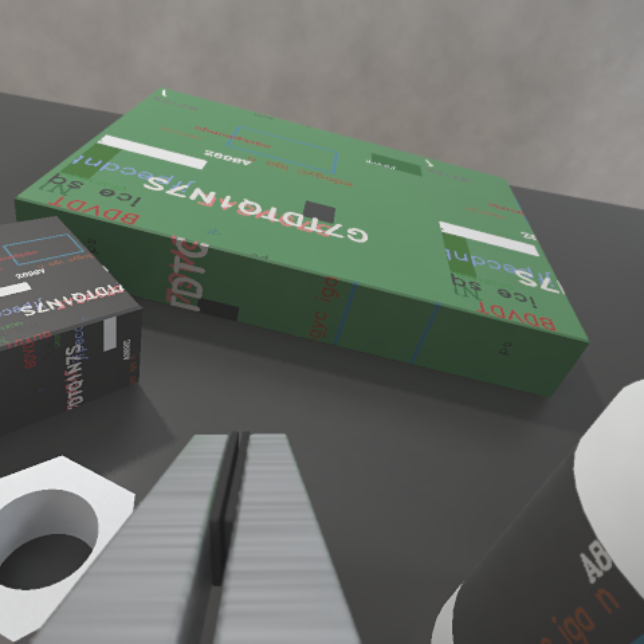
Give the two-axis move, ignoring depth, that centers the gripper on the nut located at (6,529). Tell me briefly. Translate 6.0 centimeters left and 3.1 centimeters down.
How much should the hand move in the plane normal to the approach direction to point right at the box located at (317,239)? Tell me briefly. That's 2.0 centimeters right and 2.7 centimeters up.
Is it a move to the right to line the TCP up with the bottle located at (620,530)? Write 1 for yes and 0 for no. 1
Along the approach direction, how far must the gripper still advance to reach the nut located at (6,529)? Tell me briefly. 2.3 centimeters forward.
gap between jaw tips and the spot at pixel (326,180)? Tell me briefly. I'd put it at 21.1 centimeters.
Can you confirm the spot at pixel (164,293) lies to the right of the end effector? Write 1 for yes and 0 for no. 0
